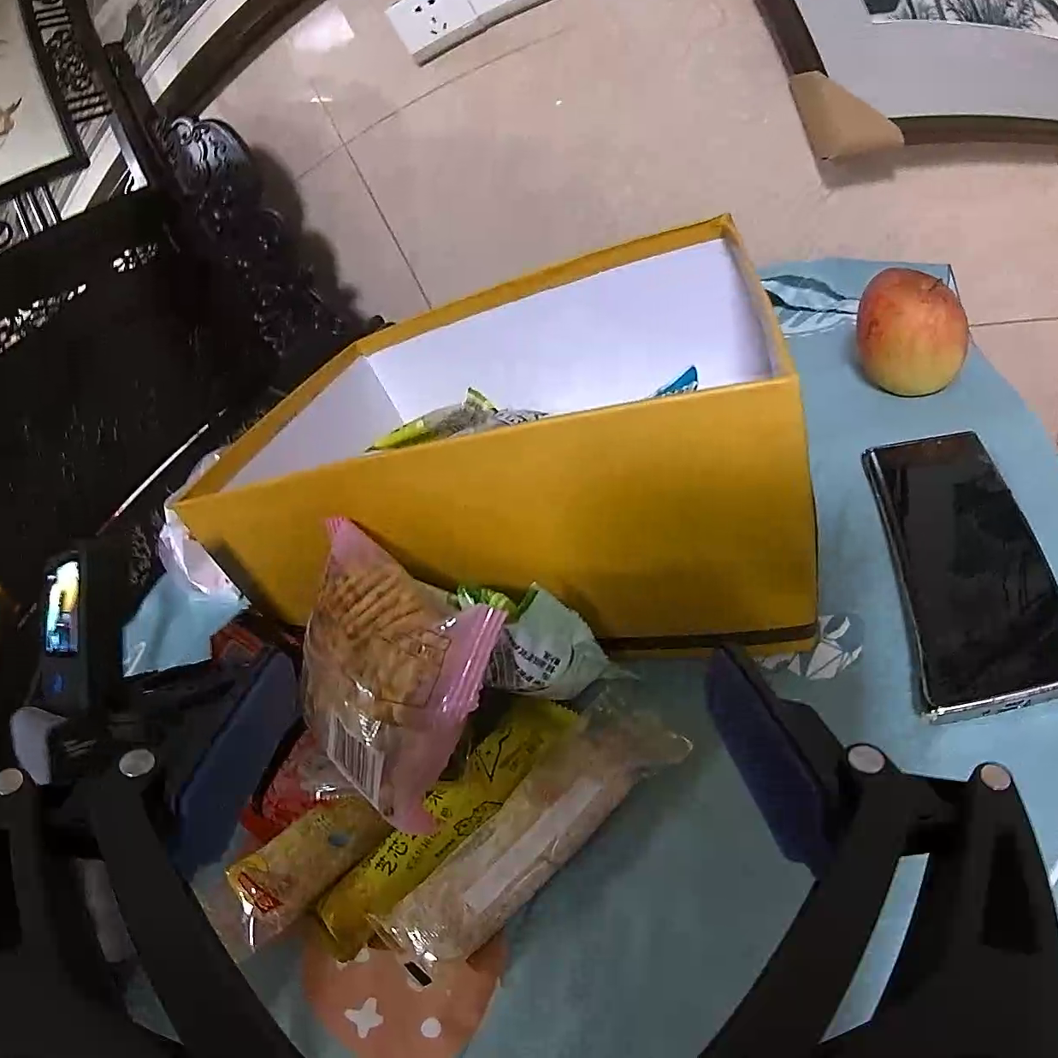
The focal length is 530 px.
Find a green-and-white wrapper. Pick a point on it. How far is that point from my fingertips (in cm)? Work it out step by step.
Where the fingertips would meet: at (508, 650), depth ≈ 12.9 cm
Green-and-white wrapper: at (552, 648), depth ≈ 17.5 cm
Forward = object depth - fingertip depth = 17.5 - 12.9 = 4.6 cm
Right of the fingertips ≈ 1.6 cm
Down from the fingertips ≈ 1.2 cm
Distance = √(forward² + right² + down²) = √(4.6² + 1.6² + 1.2²) = 5.0 cm
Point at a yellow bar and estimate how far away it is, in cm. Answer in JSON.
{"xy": [450, 828], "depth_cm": 16.4}
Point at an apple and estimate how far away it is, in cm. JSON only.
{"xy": [912, 332], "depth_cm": 21.6}
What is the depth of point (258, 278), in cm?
55.3
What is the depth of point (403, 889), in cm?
14.9
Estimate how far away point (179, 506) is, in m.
0.267
